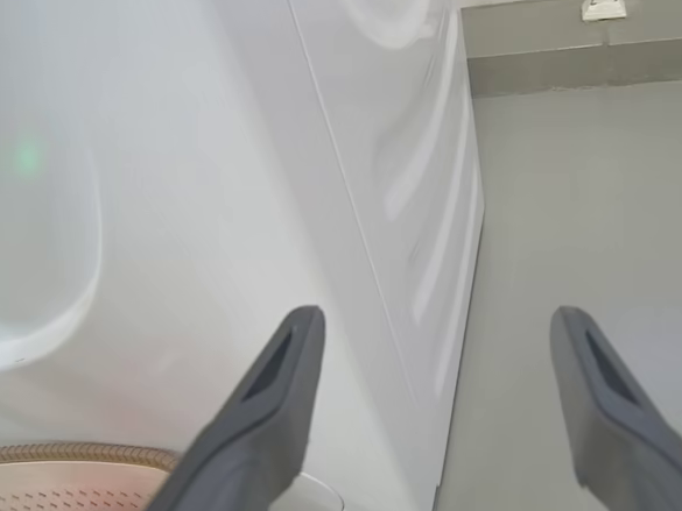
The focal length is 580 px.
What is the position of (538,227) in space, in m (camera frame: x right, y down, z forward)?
(0.225, -0.032, 0.630)

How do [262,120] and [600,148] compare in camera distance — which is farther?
[600,148]

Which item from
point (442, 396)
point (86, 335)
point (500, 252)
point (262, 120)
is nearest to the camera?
point (262, 120)

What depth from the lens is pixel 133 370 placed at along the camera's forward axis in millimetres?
332

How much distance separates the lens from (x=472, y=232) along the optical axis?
569mm

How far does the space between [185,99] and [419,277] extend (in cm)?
22.2

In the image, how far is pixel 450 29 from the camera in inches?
18.37

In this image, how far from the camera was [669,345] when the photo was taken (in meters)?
0.474

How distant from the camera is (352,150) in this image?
0.873 feet

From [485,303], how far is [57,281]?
1.274ft

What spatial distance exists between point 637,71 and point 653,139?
0.134 m

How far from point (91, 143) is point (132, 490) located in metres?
0.285

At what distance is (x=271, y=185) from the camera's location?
0.210 m

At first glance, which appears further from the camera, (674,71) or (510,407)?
(674,71)

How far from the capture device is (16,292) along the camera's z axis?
0.341 metres

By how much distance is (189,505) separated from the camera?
6.7 centimetres

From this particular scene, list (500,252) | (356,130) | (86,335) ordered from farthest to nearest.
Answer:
(500,252) > (86,335) > (356,130)

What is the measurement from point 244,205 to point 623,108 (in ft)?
2.375

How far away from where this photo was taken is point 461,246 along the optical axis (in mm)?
507

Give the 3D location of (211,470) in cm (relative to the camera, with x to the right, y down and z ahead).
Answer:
(-1.5, 2.6, 7.1)

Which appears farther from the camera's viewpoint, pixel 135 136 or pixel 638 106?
pixel 638 106

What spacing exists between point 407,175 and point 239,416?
11.21 inches

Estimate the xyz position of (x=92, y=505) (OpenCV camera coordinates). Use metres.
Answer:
(-0.179, 0.182, 0.447)
